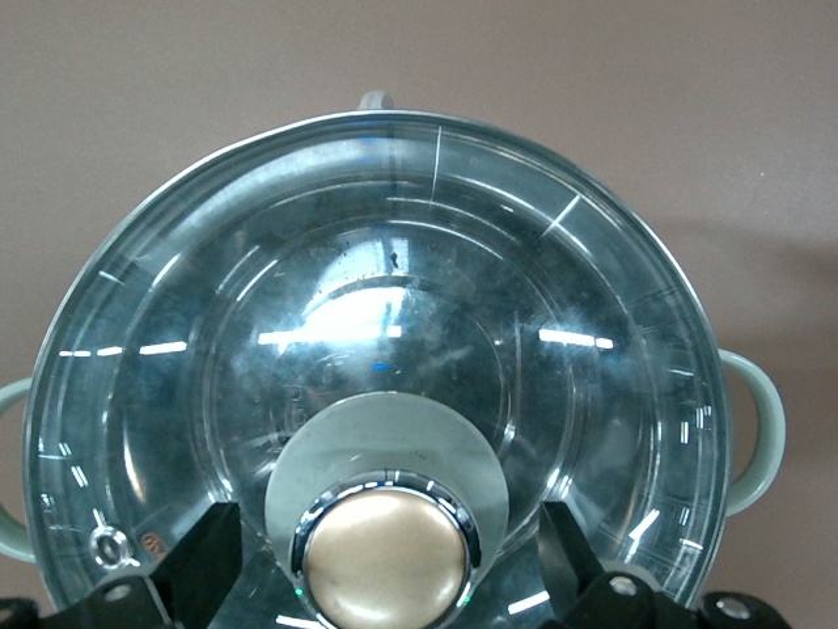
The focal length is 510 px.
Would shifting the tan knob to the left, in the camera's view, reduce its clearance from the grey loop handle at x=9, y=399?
yes
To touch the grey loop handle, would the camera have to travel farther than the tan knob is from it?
yes
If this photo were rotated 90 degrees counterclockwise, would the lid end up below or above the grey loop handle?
above
